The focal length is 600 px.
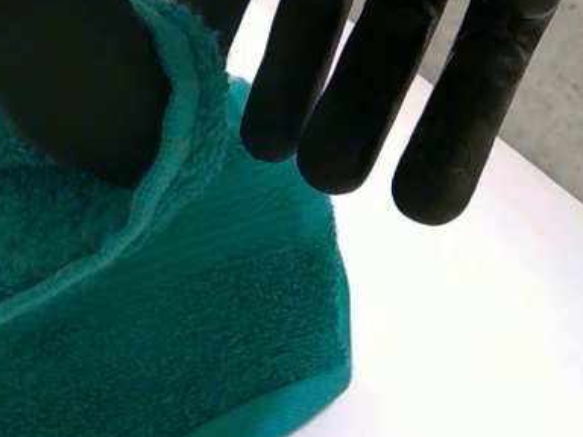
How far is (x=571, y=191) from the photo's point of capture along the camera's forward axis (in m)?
0.646

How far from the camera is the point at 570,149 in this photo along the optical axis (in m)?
0.636

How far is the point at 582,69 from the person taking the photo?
1.985ft

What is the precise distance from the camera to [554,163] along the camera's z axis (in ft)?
2.120

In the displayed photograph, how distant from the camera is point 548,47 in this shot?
61.1 centimetres

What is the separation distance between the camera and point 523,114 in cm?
64.3
